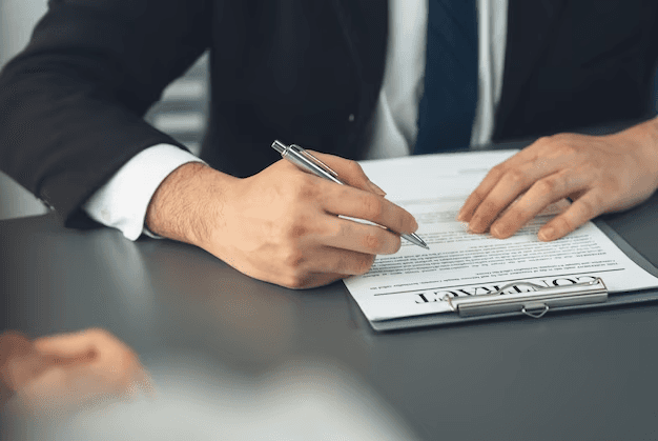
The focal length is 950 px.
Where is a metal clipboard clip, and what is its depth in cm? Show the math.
Location: (529, 299)
Opposite edges: (451, 307), (607, 291)
Apparent size = √((607 - 451)² + (307 - 291)²) = 157 px
Actual size ≈ 10.7 cm
Distance from the camera = focal length · actual size / apparent size = 950 · 10.7 / 157 = 64.7 cm
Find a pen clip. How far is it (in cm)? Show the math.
Location: (314, 160)
Opposite edges: (291, 144), (337, 176)
Apparent size = √((337 - 291)² + (176 - 144)²) = 56 px
Actual size ≈ 4.0 cm
Distance from the camera = focal length · actual size / apparent size = 950 · 4.0 / 56 = 67.9 cm
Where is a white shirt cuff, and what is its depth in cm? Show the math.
Location: (135, 188)
Opposite edges: (102, 223), (176, 146)
Apparent size = √((176 - 102)² + (223 - 146)²) = 107 px
Actual size ≈ 8.6 cm
Distance from the camera = focal length · actual size / apparent size = 950 · 8.6 / 107 = 76.4 cm
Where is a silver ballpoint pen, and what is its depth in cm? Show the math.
Location: (323, 173)
Opposite edges: (274, 141), (428, 248)
Apparent size = √((428 - 274)² + (248 - 141)²) = 188 px
Actual size ≈ 13.5 cm
Distance from the camera = focal length · actual size / apparent size = 950 · 13.5 / 188 = 68.2 cm
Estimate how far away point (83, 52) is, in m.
0.895
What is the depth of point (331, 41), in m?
1.006
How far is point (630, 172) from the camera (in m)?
0.813
